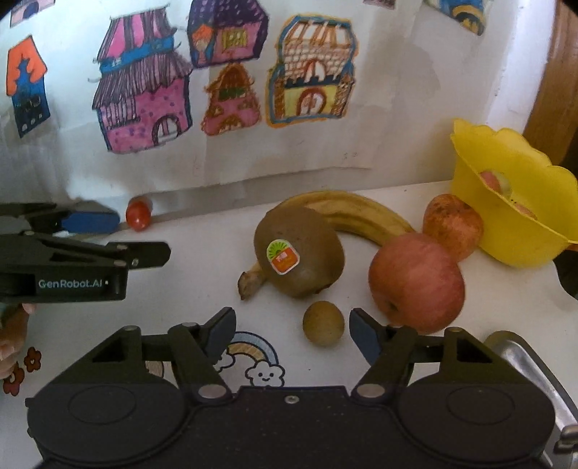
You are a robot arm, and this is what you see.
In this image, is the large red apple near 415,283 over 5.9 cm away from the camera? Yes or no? Yes
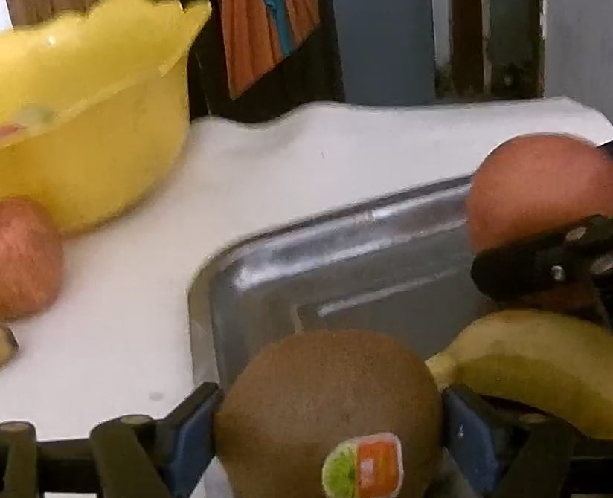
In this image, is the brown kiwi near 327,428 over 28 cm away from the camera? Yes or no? No
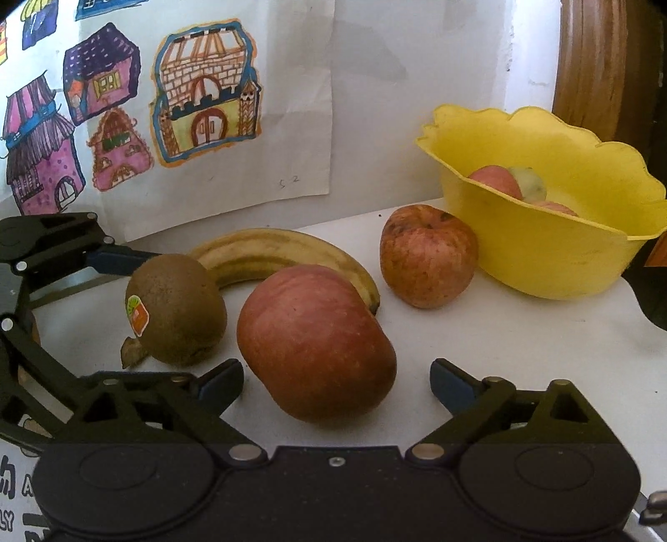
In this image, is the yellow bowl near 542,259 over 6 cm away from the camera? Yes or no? Yes
